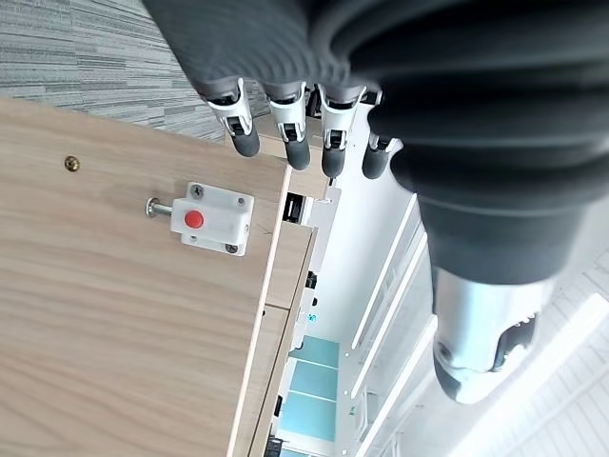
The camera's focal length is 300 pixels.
- Where along the depth axis is pixel (48, 359), counting from the camera (millimeters)? Digits only.
= 191
- What distance is pixel (65, 69) from the camera at (millimeters)? Digits only.
= 902
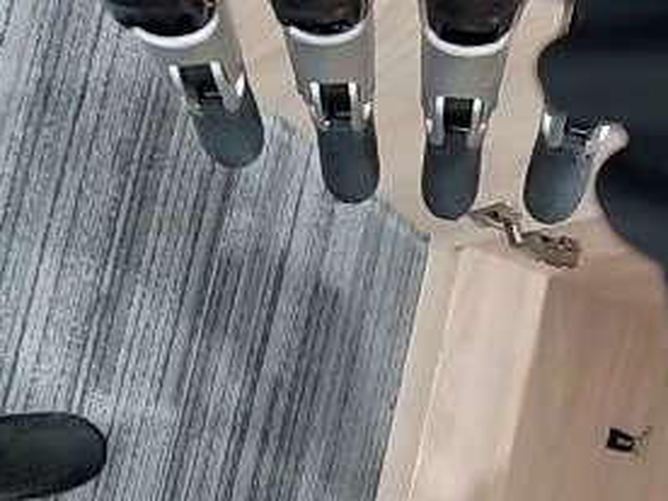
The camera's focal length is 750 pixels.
- Where along the depth axis is pixel (444, 151), counting from the camera (millimeters)? Digits only.
= 173
- What distance is pixel (122, 110) from the camera at (millimeters)? Digits only.
= 661
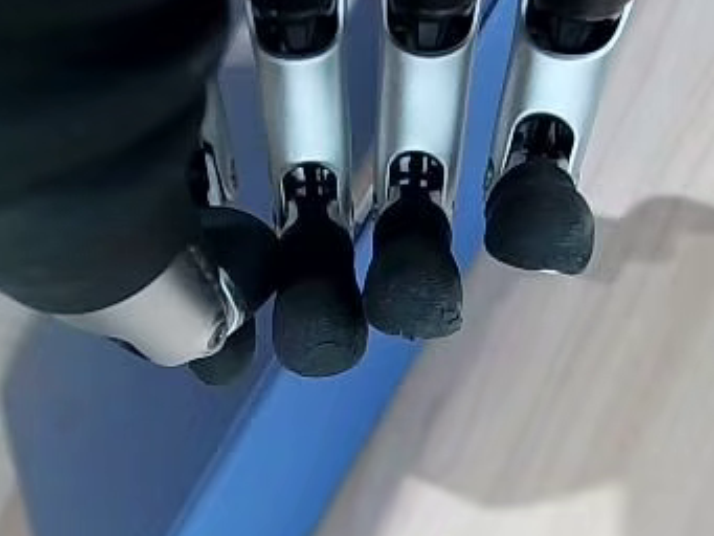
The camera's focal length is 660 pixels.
- Where along the depth axis is pixel (122, 187), counting from the camera (millimeters)? Digits only.
= 60
- What distance is pixel (673, 426) from the camera at (millimeters)? Digits only.
= 187
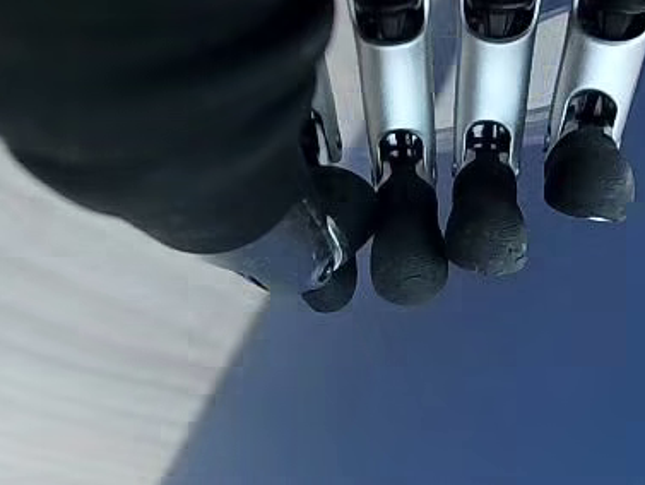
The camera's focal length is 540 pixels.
- Where along the depth axis is pixel (563, 120), counting from the camera (millimeters)? Digits only.
= 122
- What distance is pixel (628, 35) from the camera at (millimeters)? Digits only.
= 106
